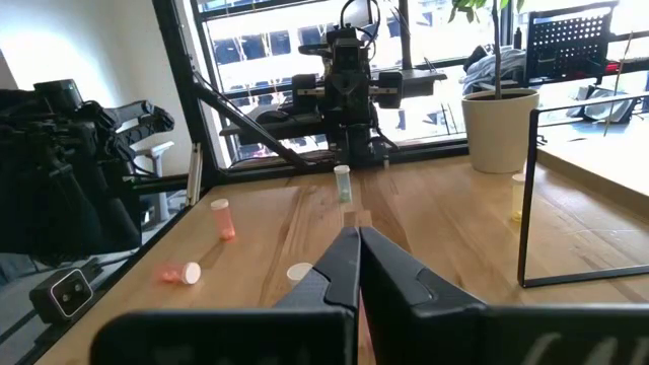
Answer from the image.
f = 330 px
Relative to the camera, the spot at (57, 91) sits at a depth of 67cm.
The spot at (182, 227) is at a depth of 59cm.
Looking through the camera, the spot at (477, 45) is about 332cm away.
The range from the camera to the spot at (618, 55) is 212cm.
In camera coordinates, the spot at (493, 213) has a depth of 48cm.
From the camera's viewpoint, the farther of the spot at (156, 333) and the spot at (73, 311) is the spot at (73, 311).
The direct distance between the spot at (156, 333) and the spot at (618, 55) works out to 294cm.
